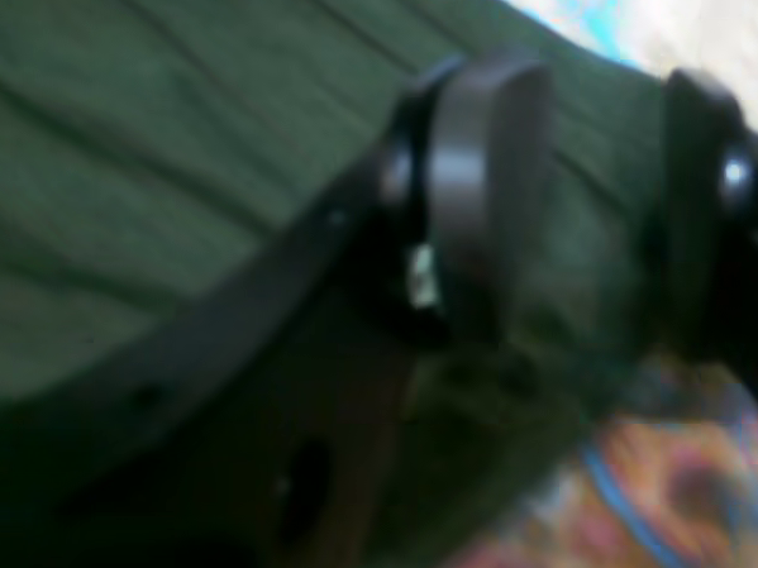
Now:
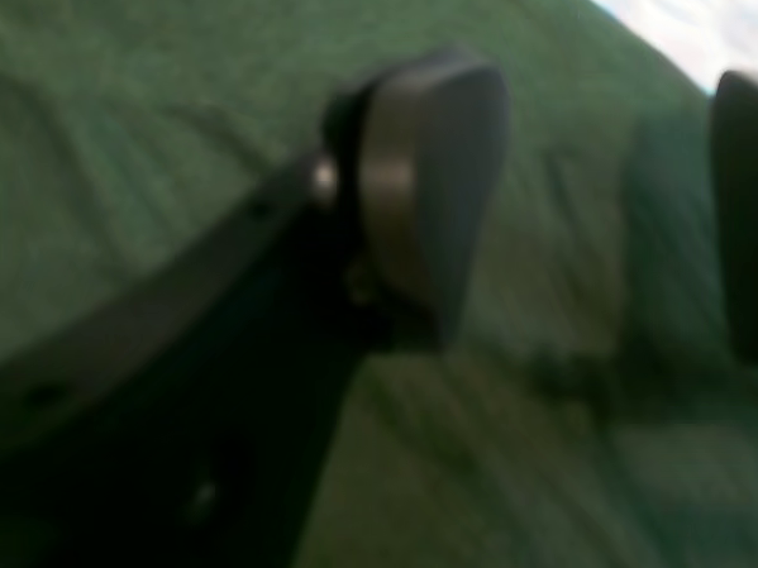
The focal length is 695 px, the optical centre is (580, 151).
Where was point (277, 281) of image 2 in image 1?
on the gripper
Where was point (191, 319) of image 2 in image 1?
on the gripper
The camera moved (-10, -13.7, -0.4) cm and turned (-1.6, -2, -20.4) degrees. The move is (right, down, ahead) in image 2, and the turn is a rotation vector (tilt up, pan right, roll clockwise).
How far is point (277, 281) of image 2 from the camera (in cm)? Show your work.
Match in image 1: it moves with the camera, so can't triangulate
Depth ≈ 7.2 cm
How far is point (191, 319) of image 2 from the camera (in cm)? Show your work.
Match in image 1: it moves with the camera, so can't triangulate
Depth ≈ 6.4 cm
